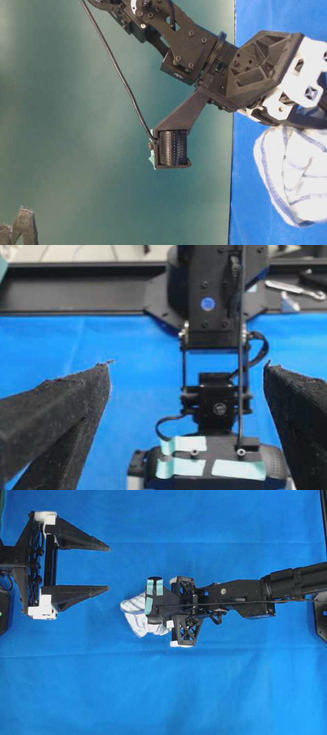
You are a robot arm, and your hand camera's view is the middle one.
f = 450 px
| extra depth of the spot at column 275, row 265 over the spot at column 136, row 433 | 31.5 cm. |
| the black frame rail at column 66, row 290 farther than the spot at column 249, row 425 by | 30.7 cm. |
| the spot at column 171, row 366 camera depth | 66.1 cm. |
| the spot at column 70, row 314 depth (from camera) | 78.7 cm. |
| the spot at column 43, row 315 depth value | 78.9 cm. |
